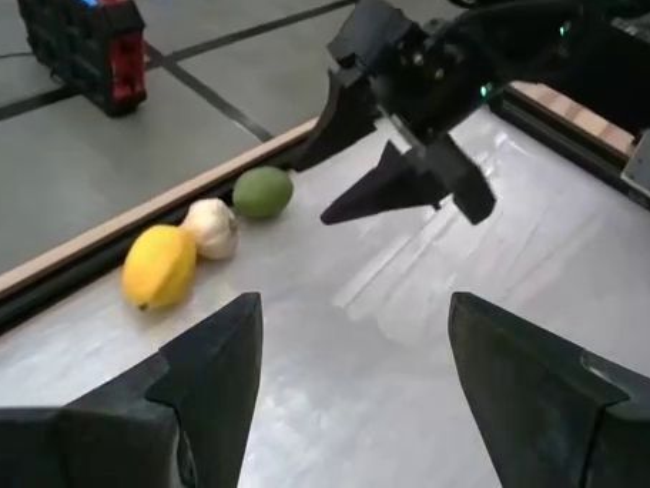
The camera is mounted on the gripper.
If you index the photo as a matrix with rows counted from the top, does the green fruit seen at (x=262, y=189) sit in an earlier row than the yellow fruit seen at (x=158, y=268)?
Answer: yes
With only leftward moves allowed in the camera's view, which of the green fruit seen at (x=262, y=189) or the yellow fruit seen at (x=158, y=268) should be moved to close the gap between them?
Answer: the green fruit
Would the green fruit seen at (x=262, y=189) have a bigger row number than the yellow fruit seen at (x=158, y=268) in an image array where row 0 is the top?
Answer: no
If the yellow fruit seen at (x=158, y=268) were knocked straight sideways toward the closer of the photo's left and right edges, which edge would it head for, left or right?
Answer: left
